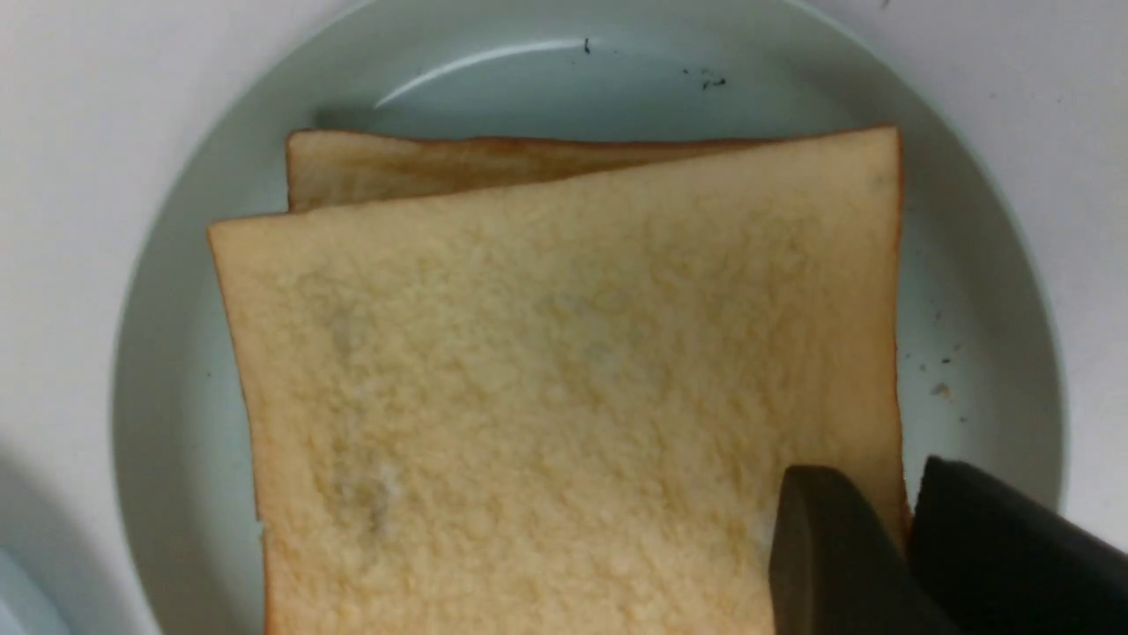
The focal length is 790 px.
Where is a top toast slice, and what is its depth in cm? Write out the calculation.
Location: (565, 397)
Endpoints: (241, 384), (895, 381)
Apparent size = √((895 - 241)² + (384 - 381)²) = 654 px
True size ≈ 11.0 cm
Depth = focal length × true size / apparent size = 790 × 11.0 / 654 = 13.3 cm
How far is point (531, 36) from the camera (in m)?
0.171
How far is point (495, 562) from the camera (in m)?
0.137
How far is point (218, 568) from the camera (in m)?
0.182
